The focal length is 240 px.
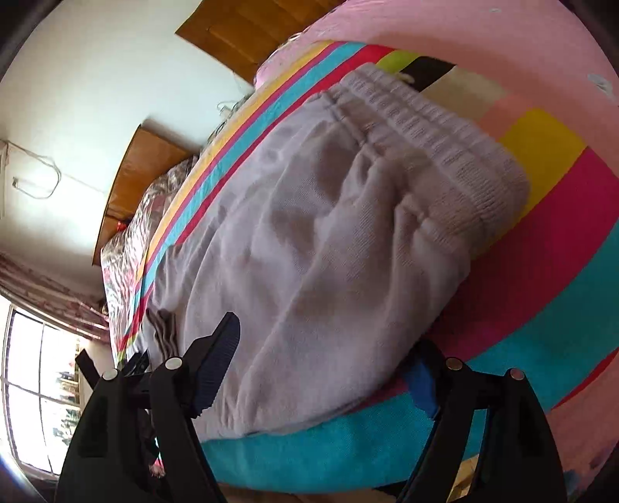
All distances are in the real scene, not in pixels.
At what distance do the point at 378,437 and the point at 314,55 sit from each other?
0.478 m

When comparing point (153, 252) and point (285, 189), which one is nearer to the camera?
point (285, 189)

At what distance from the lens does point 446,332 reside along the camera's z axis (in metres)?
0.101

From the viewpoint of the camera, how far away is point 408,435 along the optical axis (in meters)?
0.091

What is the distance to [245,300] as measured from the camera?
0.164m

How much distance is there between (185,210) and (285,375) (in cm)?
40.1

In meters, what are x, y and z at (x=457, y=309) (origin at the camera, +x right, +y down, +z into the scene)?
(0.072, 0.027, 0.101)

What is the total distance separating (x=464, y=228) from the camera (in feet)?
0.250

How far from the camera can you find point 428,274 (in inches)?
3.21

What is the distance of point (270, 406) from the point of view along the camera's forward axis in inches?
4.78

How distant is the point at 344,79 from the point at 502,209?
16.2 centimetres

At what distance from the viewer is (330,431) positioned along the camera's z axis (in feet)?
0.390

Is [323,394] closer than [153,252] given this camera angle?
Yes

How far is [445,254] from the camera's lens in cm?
7.7

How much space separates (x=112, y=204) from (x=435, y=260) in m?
2.106

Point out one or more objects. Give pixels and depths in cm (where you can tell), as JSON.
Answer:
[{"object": "pants", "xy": [310, 240], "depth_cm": 13.0}, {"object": "window", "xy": [35, 387]}]

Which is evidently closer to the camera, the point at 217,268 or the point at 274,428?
the point at 274,428

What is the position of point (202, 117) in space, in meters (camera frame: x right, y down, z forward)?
(-0.723, -0.912, 1.262)
